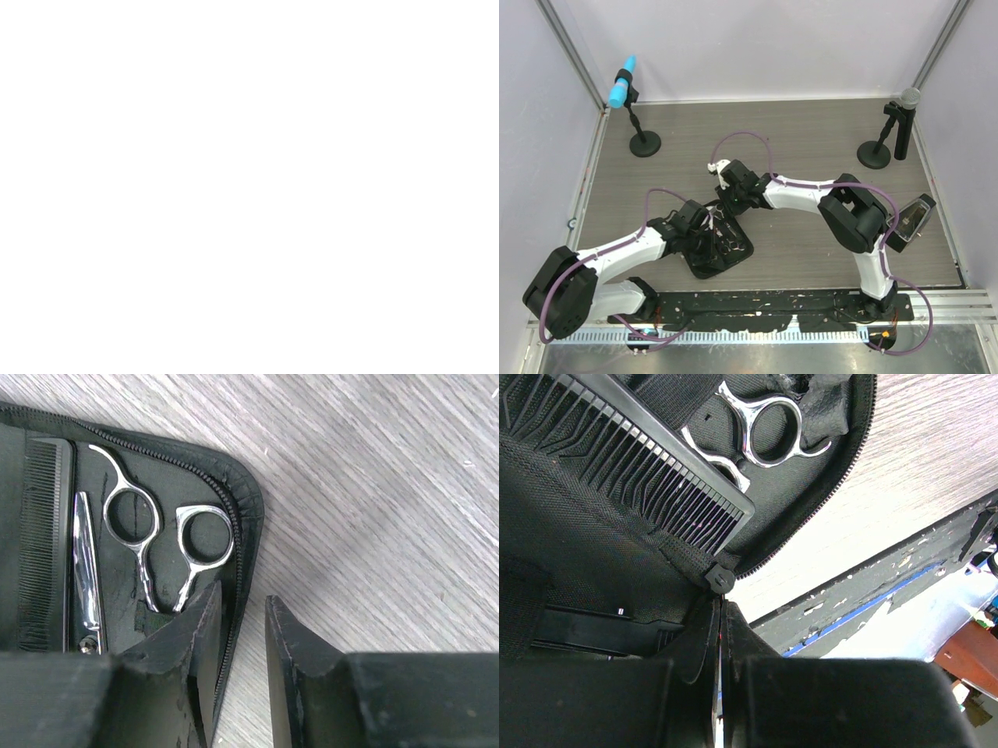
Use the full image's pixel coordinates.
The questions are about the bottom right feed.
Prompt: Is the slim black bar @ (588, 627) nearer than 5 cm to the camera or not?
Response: no

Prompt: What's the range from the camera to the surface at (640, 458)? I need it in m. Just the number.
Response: 0.094

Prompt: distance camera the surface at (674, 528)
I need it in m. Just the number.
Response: 0.116

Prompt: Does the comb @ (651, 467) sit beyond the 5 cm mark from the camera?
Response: yes

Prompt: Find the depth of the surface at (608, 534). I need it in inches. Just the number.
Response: 4.2

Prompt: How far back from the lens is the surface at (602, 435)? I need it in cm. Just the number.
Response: 8.4

